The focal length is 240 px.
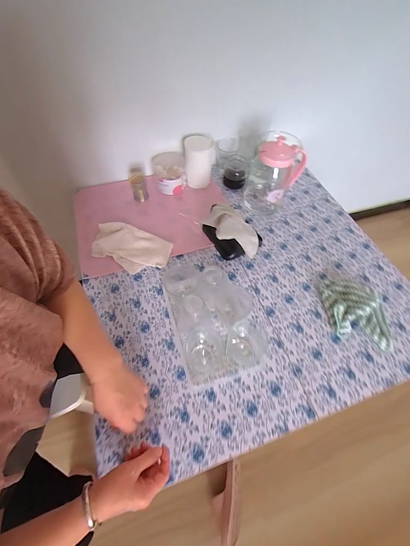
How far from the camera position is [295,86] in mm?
661

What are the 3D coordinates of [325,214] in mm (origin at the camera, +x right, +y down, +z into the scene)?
(371, -181, 744)

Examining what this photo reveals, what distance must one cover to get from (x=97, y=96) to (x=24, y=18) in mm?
122

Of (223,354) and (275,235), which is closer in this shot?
(223,354)

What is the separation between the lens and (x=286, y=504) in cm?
80.2

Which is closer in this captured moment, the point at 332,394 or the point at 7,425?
the point at 7,425

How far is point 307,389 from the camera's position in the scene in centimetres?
48.0

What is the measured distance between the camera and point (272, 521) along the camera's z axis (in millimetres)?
784

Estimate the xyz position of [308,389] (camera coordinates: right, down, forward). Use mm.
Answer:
(205, 231, 479)

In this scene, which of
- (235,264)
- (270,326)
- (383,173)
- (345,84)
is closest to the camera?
(270,326)

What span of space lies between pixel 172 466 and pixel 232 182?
711mm

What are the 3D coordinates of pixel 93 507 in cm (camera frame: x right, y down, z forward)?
(-14.3, 30.1, 31.1)

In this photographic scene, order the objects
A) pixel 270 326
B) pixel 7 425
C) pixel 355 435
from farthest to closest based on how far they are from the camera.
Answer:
pixel 355 435 > pixel 270 326 > pixel 7 425

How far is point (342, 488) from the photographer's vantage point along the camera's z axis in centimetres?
80.6

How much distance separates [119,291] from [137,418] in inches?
11.19

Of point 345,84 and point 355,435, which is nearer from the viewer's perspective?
point 345,84

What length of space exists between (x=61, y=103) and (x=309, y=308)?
26.11 inches

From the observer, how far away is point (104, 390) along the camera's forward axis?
0.350 metres

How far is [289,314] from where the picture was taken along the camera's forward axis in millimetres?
561

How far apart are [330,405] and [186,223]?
0.539m

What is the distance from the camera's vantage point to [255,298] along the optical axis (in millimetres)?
577

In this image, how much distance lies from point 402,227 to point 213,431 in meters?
1.752

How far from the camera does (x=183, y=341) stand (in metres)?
0.517
